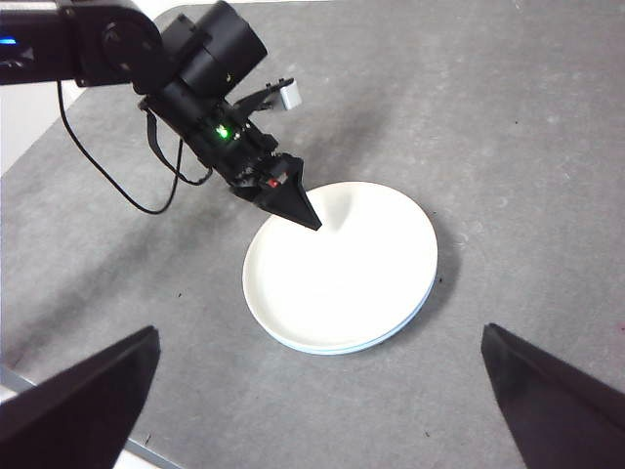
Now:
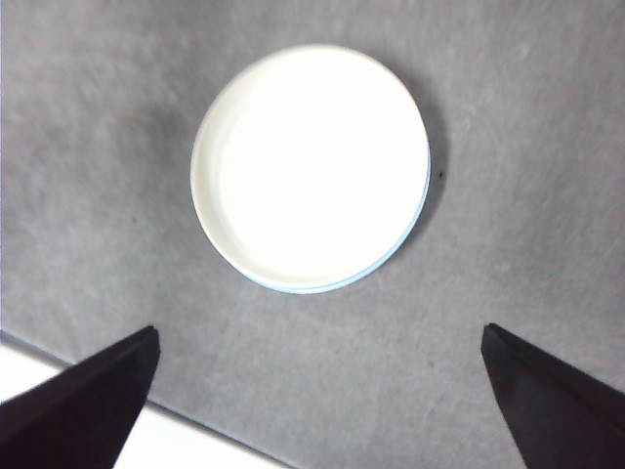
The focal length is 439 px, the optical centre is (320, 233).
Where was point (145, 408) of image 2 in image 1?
[153, 464]
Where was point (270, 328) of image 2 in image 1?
[286, 395]
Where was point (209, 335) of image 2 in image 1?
[228, 397]
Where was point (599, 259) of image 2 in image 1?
[566, 354]
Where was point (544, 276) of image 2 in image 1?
hidden
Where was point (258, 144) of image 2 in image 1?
[297, 243]
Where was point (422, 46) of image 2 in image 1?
[429, 191]
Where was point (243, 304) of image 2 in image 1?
[264, 371]
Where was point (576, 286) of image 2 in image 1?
hidden
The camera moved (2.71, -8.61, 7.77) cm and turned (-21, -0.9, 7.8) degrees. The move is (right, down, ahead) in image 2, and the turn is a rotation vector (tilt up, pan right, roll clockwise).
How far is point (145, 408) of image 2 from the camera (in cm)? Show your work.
In image 1: (153, 464)
Lens distortion: small
With the camera's turn undone = (153, 464) rotated by (21, 0.9, -7.8) degrees = (198, 302)
Parallax in y = 302 - 408 = -106 px
Pixels from centre = 302 - 233 = 69 px
Depth = (focal length · move down - pixels from centre · move ahead) / parallax = (439 · (-8.61) - 69 · 7.77) / (-106) = (-3779.79 - 536.13) / (-106) = -4315.92 / (-106) = 40.7 cm
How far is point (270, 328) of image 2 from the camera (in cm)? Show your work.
In image 1: (286, 395)
Lens distortion: small
With the camera's turn undone = (286, 395) rotated by (21, 0.9, -7.8) degrees = (305, 230)
Parallax in y = 230 - 328 = -98 px
Pixels from centre = 230 - 233 = -3 px
Depth = (focal length · move down - pixels from centre · move ahead) / parallax = (439 · (-8.61) - (-3) · 7.77) / (-98) = (-3779.79 - (-23.31)) / (-98) = -3756.48 / (-98) = 38.3 cm
